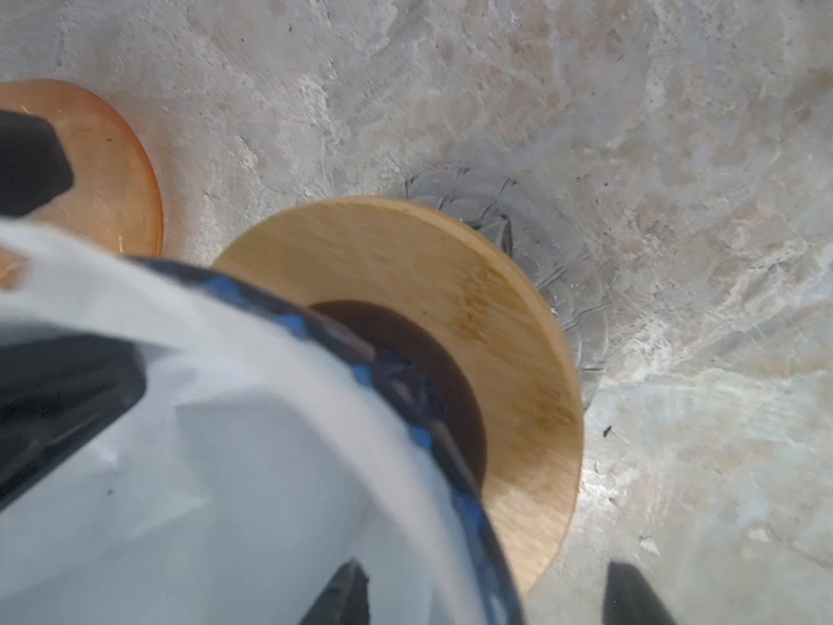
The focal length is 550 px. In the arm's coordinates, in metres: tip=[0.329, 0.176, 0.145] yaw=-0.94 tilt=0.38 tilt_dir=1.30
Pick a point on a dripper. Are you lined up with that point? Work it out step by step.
Dripper: pixel (472, 336)
Spot straight below the gripper: (508, 509)
Gap right in the picture ≈ -0.008 m
Gap up in the picture ≈ 0.036 m
Picture right, in the arm's axes = (cos(yaw), sin(yaw)) = (cos(-0.94), sin(-0.94)) = (0.590, -0.808)
Picture up, in the arm's axes = (-sin(yaw), cos(yaw)) = (0.808, 0.590)
Move = gap right * picture right + gap up * picture up = -0.008 * (0.590, -0.808) + 0.036 * (0.808, 0.590) = (0.024, 0.028) m
Target = tip + move = (0.329, 0.176) + (0.024, 0.028) = (0.353, 0.204) m
Length of the move = sqrt(0.024^2 + 0.028^2) = 0.037 m
Lined up (within 0.02 m)? 0.037 >= 0.02, so no
